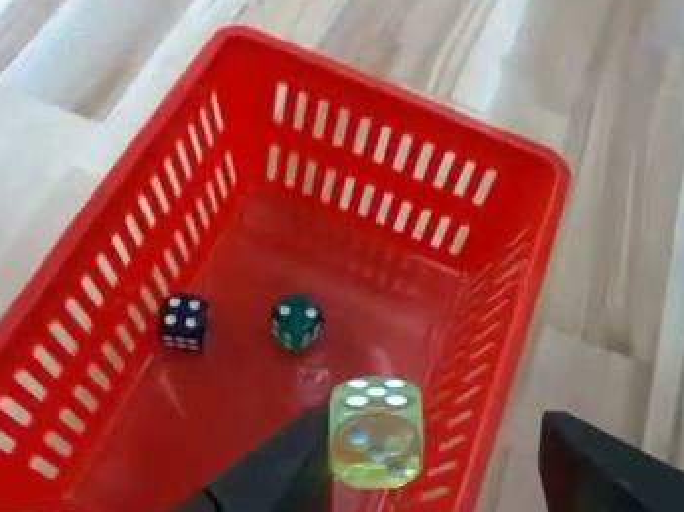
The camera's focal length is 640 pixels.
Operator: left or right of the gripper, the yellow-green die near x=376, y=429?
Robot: left
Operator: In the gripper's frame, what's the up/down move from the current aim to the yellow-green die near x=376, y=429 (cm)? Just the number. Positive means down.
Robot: -0.8
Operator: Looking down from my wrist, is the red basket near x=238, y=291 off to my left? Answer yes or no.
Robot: Yes
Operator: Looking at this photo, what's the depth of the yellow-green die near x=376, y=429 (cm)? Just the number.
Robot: 9.9
